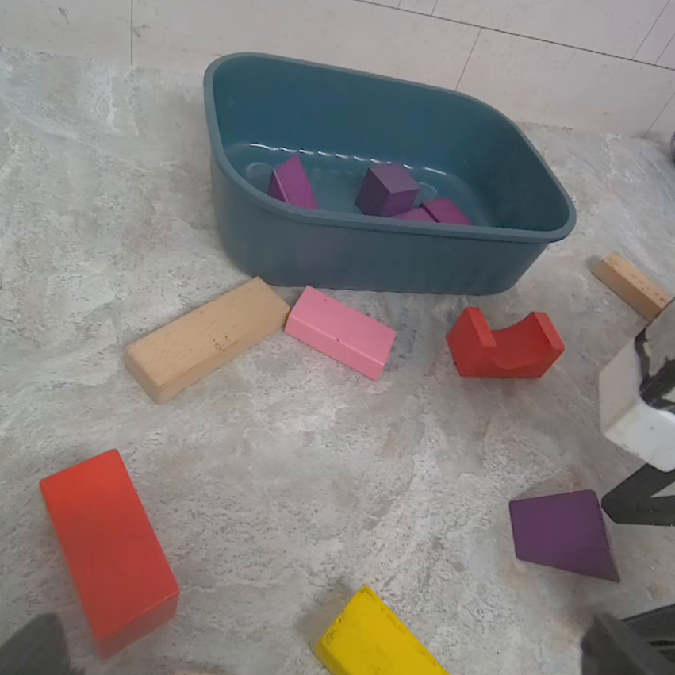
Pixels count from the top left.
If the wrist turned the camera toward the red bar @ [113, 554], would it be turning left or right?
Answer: Left.
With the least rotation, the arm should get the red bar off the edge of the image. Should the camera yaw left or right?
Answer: Right.
